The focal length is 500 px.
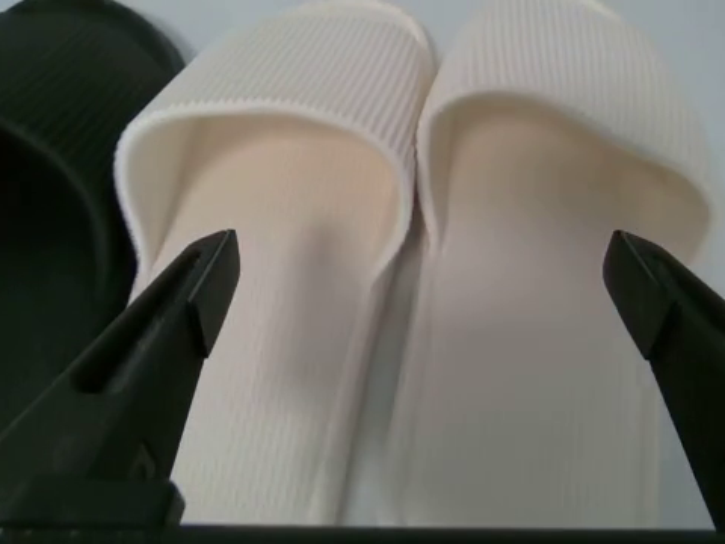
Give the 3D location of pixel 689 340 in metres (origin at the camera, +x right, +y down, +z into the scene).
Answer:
(0.060, 0.013, 0.087)

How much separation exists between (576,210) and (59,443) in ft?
0.54

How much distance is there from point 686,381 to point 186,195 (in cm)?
15.9

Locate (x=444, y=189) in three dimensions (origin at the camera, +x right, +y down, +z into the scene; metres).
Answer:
(0.029, -0.029, 0.174)

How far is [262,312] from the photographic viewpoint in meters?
0.17

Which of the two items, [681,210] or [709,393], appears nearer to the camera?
[709,393]

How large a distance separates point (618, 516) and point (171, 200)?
18.0 cm

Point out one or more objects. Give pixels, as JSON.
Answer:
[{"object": "white slippers", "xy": [289, 348]}]

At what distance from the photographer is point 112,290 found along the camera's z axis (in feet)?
0.63

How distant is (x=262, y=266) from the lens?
0.18 metres

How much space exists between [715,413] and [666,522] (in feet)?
0.30

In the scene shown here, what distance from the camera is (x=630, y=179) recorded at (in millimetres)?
172

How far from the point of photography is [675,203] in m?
0.17

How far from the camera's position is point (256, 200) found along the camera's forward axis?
178 mm

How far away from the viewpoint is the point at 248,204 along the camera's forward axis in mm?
179

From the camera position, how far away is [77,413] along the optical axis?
71mm
